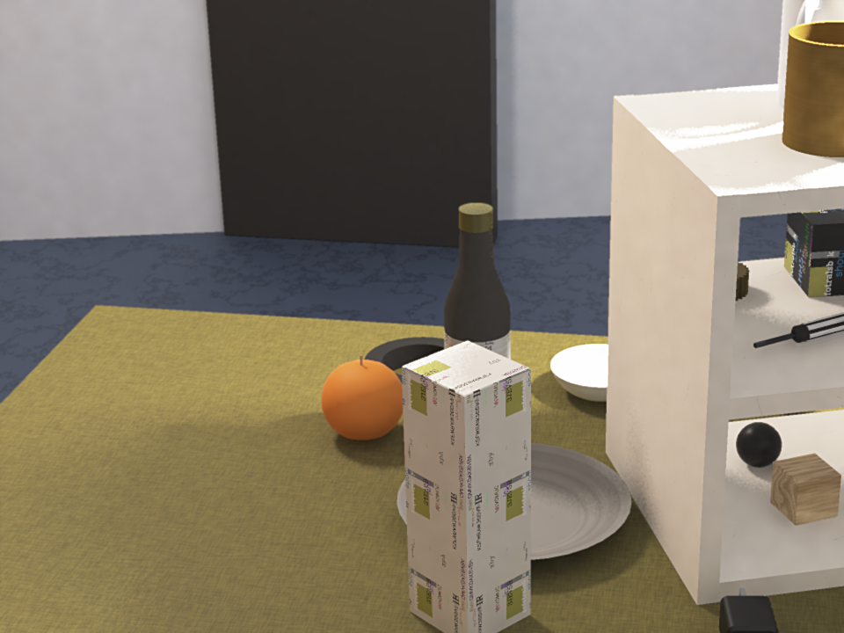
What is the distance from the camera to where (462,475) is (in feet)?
3.868

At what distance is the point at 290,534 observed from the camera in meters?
1.393

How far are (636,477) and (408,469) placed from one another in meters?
0.272

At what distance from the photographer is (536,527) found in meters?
1.385

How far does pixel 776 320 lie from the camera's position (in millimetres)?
1341

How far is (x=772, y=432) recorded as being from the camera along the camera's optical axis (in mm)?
1426

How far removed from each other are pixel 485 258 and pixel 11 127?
340.3 centimetres

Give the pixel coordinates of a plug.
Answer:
(746,614)

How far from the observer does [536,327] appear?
4.078m

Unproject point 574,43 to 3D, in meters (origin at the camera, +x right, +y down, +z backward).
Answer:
(0.426, -0.762, -4.583)

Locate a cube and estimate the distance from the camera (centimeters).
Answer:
[805, 489], 134.1 centimeters

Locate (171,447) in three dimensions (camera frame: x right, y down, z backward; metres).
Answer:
(-0.235, 0.123, -1.543)

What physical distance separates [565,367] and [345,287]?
2.730 metres

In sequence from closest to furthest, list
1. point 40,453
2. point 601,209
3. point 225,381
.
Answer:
point 40,453, point 225,381, point 601,209

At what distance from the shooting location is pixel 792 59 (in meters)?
1.216

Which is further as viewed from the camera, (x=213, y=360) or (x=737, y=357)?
(x=213, y=360)

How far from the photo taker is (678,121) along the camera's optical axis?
51.53 inches

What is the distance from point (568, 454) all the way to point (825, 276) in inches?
10.86

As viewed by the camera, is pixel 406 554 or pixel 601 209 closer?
pixel 406 554
